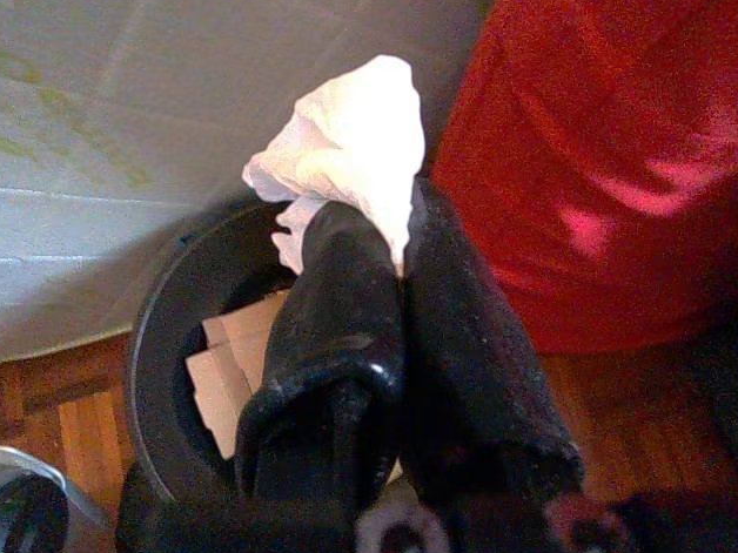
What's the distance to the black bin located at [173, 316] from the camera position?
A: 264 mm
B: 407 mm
B: 407 mm
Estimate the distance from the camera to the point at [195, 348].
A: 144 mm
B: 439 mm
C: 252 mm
B: 439 mm
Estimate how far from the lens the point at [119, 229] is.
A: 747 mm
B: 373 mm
B: 373 mm
